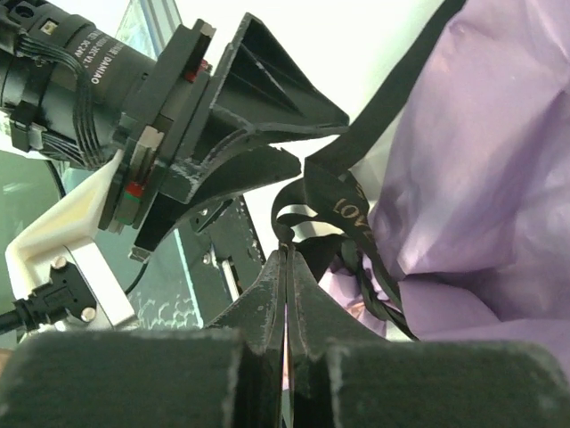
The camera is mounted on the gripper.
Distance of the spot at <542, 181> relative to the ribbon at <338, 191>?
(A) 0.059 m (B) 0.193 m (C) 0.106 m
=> (C) 0.106 m
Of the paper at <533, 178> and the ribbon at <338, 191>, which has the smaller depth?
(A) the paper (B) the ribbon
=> (A) the paper
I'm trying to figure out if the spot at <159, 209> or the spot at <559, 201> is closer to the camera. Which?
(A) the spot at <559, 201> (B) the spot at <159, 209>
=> (A) the spot at <559, 201>
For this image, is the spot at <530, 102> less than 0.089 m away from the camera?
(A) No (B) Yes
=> (A) No
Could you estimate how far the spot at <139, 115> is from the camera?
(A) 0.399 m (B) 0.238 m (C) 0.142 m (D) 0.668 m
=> (C) 0.142 m
